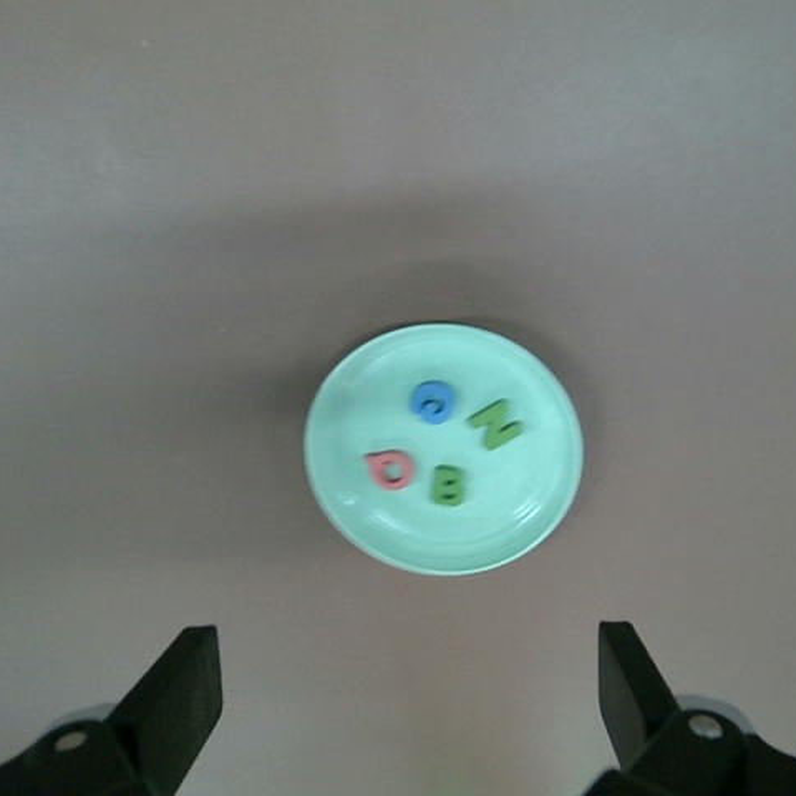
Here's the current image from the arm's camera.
Query: If the gripper moves 600 millimeters in the direction it points, is it still short of the pale mint green plate @ <453, 523>, or not?
Result: No
Query: how far is the pale mint green plate @ <453, 523> off the gripper centerline, left or right? In millimeters, please. No need to be exact.
Result: 15 millimeters right
